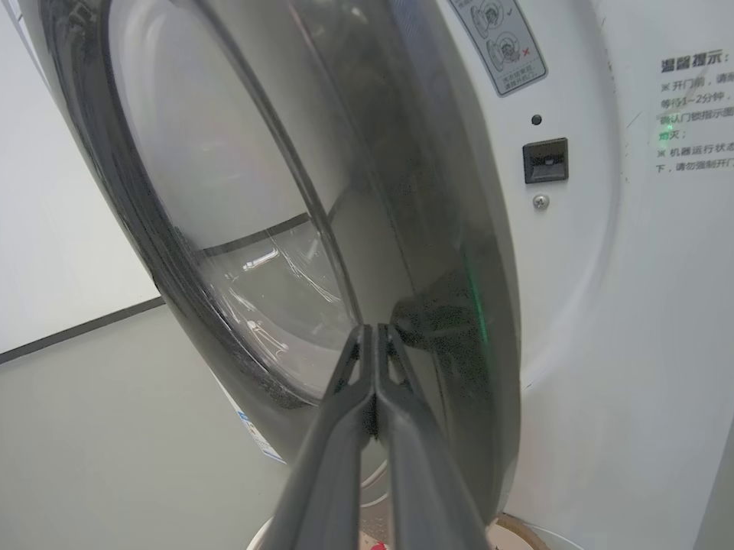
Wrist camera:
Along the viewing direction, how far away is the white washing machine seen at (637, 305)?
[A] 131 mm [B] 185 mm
B
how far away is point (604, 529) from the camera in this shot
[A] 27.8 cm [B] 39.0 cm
A
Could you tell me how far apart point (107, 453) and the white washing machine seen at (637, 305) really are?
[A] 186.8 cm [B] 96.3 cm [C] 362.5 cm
B
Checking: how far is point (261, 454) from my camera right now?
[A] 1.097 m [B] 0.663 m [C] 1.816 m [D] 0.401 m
B
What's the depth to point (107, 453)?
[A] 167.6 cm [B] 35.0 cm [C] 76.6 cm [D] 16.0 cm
C
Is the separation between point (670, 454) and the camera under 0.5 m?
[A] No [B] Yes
B
